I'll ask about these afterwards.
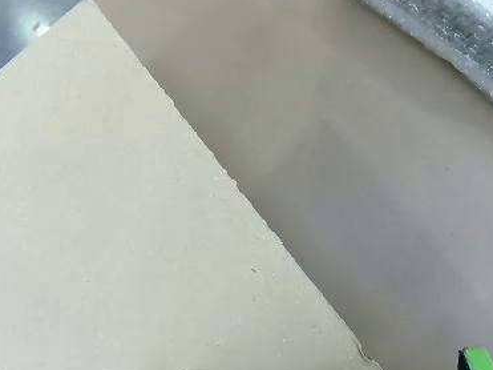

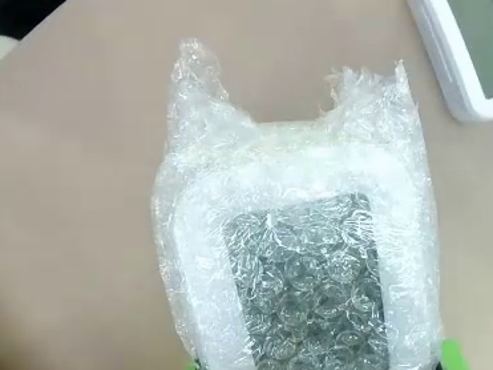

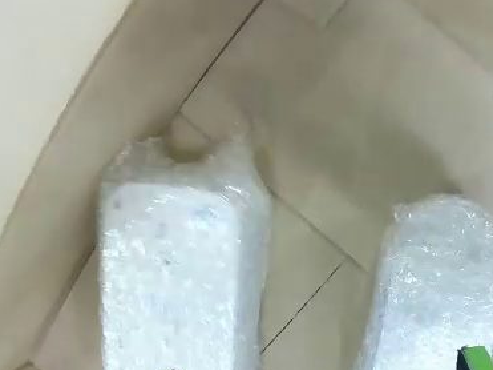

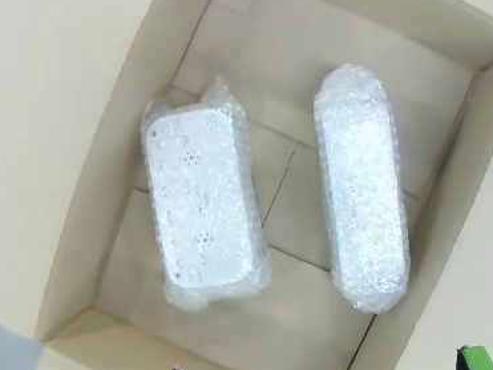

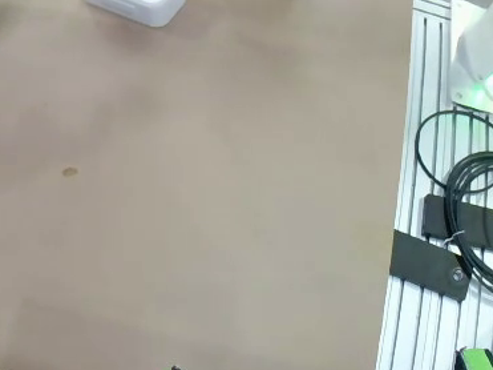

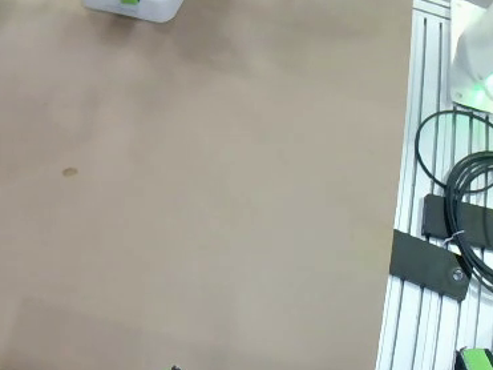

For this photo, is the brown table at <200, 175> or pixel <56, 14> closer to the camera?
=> brown table at <200, 175>
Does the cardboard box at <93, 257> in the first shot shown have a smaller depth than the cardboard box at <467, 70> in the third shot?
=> Yes
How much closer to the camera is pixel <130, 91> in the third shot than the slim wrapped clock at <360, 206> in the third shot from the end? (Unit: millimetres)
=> 124
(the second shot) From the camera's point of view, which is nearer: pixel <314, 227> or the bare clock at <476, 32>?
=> pixel <314, 227>
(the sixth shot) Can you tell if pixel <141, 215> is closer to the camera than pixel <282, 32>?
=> Yes
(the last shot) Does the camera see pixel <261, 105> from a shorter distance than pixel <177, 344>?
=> No
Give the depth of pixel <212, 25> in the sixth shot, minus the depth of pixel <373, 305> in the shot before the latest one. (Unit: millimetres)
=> 117
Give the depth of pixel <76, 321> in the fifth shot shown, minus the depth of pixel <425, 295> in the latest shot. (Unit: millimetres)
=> -164
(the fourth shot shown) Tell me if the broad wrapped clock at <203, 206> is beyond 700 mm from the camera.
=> No
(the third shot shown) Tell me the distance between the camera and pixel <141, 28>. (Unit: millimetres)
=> 177
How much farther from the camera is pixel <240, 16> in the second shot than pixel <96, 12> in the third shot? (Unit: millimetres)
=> 218
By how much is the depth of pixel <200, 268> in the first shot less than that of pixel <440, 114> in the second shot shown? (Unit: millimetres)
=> 229
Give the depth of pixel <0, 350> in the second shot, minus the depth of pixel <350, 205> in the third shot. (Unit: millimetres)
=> 157
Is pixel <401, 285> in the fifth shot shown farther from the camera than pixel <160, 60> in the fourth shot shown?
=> Yes
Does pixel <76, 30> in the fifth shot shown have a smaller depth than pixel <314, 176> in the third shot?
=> No
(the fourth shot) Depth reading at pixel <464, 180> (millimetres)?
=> 325
